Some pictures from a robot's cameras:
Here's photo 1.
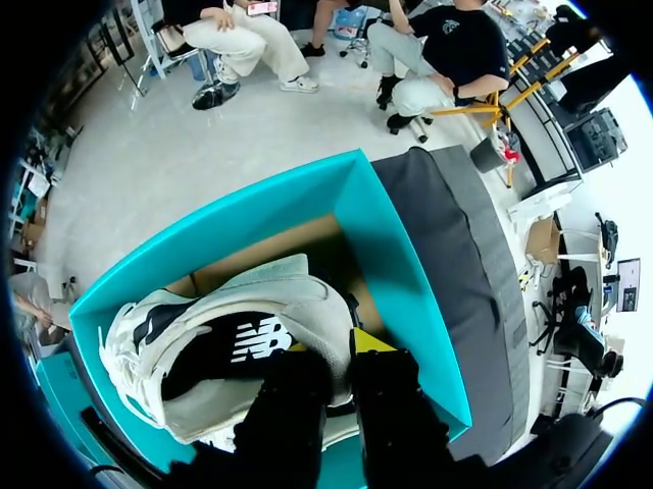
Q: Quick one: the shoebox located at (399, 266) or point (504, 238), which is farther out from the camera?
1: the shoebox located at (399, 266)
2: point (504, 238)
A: 2: point (504, 238)
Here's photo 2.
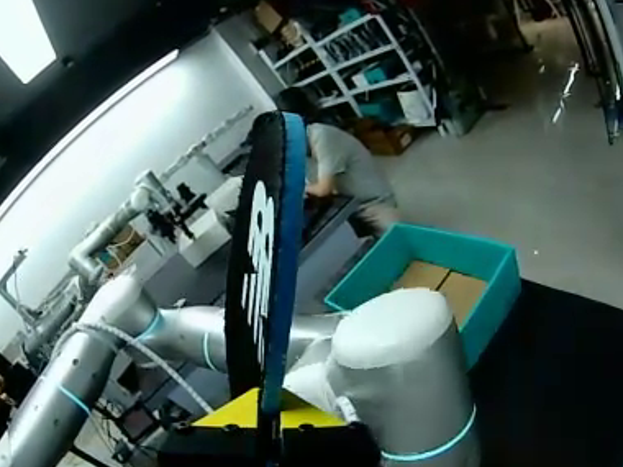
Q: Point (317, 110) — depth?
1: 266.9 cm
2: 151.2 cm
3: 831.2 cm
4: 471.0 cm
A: 4: 471.0 cm
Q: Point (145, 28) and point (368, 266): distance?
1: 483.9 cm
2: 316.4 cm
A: 1: 483.9 cm
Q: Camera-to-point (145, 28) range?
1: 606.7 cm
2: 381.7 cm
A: 2: 381.7 cm
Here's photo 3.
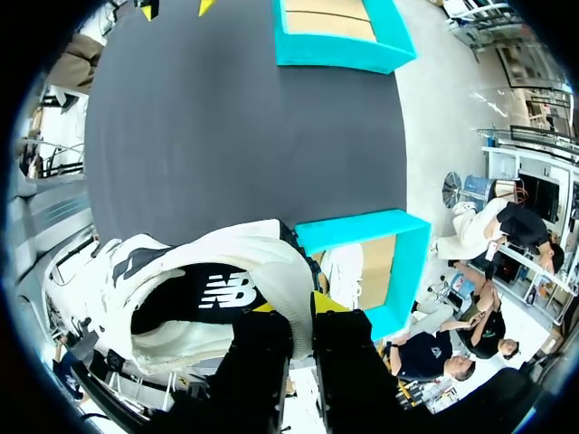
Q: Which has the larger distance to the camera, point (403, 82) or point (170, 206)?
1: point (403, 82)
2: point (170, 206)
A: 1: point (403, 82)
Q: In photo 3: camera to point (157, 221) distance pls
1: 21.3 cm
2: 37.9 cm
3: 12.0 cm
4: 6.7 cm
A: 2: 37.9 cm
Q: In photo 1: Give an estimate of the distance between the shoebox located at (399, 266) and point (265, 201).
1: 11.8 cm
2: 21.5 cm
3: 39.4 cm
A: 1: 11.8 cm
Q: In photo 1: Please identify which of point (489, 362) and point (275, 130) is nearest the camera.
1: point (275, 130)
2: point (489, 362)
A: 2: point (489, 362)
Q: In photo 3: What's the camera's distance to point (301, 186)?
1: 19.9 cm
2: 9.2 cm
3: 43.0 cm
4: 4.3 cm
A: 3: 43.0 cm
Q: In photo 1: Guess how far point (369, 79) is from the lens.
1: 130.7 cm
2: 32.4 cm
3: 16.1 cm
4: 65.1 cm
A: 1: 130.7 cm
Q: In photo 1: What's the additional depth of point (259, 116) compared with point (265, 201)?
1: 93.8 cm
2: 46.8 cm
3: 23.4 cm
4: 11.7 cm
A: 1: 93.8 cm
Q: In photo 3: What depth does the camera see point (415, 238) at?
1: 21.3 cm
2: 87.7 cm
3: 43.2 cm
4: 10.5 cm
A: 3: 43.2 cm
